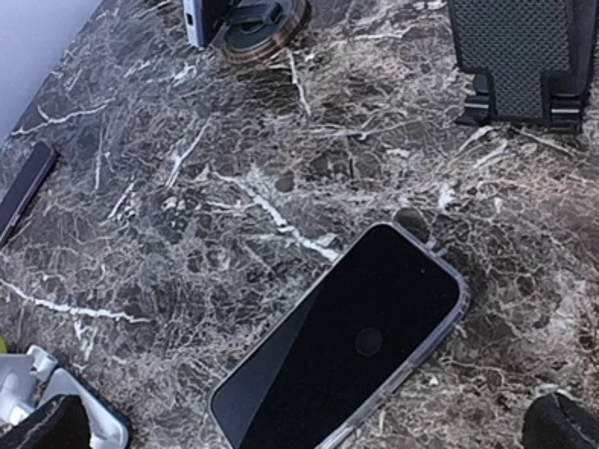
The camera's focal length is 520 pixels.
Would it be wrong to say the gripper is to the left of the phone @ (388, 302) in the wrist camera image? no
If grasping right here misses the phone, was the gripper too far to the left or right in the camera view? left
